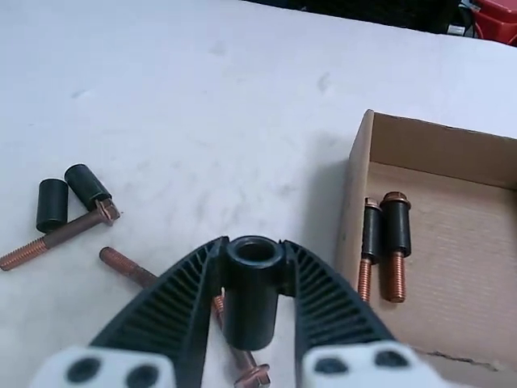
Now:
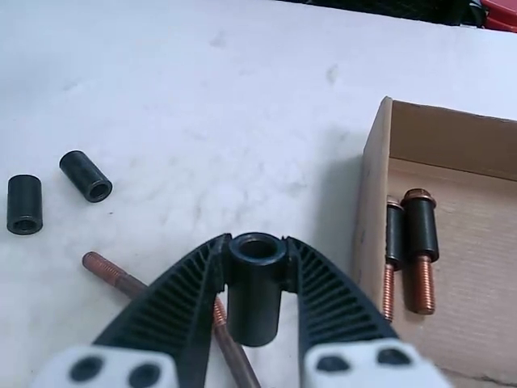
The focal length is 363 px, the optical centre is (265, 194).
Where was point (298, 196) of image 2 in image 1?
[289, 198]
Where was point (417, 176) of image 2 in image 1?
[396, 179]
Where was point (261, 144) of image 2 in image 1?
[256, 149]
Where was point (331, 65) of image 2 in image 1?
[322, 74]
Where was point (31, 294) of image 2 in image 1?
[56, 284]
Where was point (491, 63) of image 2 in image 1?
[472, 71]
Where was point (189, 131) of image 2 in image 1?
[191, 137]
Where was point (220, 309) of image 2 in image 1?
[220, 297]
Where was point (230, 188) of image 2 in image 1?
[229, 190]
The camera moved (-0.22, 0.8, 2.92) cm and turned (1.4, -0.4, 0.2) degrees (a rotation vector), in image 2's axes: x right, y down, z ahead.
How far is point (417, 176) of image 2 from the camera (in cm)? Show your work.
In image 1: (396, 179)
Lens distortion: small
With the camera's turn undone = (396, 179) rotated by (-1.4, 0.4, -0.2) degrees = (399, 187)
Disparity in x = 399 - 417 = -18 px
Pixels from centre = 399 - 265 = 134 px
Depth = (focal length · move right - pixels from centre · move ahead) / disparity = (363 · (-0.22) - 134 · 2.92) / (-18) = (-79.86 - 391.28) / (-18) = -471.14 / (-18) = 26.2 cm
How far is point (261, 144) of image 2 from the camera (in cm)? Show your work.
In image 1: (256, 149)
Lens distortion: small
With the camera's turn undone = (256, 149) rotated by (-1.4, 0.4, -0.2) degrees = (258, 158)
Disparity in y = 158 - 144 = 14 px
Pixels from centre = 158 - 194 = -36 px
Depth = (focal length · move down - pixels from centre · move ahead) / disparity = (363 · 0.8 - (-36) · 2.92) / 14 = (290.4 - (-105.12)) / 14 = 395.52 / 14 = 28.3 cm
